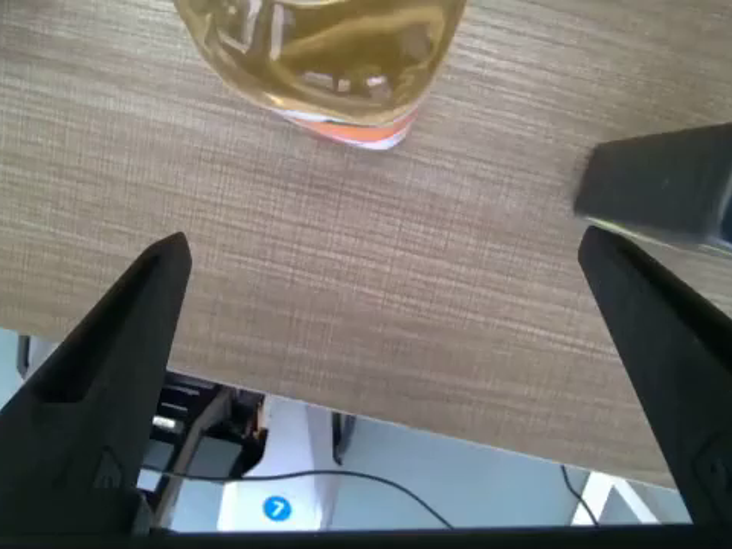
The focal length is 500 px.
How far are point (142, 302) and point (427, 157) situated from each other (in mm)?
166

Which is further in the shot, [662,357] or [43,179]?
[43,179]

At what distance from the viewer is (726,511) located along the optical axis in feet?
0.255

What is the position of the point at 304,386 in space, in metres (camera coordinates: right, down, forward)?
(-0.032, 0.057, 0.254)

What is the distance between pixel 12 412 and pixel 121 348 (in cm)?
1.8

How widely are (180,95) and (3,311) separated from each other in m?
0.146

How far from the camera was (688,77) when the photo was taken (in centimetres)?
22.4

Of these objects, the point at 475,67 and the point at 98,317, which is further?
the point at 475,67

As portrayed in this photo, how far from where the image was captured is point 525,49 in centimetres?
22.4

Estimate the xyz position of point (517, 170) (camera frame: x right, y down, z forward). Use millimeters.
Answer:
(70, -48, 233)

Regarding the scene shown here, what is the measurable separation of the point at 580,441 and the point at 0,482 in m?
0.258

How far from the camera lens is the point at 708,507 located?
8.2cm

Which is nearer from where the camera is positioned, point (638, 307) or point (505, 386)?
point (638, 307)

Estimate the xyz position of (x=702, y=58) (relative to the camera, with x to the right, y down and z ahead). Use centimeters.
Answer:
(14.7, -9.5, 22.3)

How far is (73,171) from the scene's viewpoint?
0.775ft

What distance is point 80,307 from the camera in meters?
0.248

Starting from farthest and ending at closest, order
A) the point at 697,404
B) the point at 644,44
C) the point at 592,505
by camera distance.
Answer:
the point at 592,505 > the point at 644,44 > the point at 697,404

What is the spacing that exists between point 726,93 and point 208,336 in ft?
0.870

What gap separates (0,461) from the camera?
62mm

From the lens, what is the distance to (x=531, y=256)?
0.788 feet

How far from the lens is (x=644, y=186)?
172 millimetres

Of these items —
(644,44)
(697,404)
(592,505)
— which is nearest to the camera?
(697,404)

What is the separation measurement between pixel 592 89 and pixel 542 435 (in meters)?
0.169
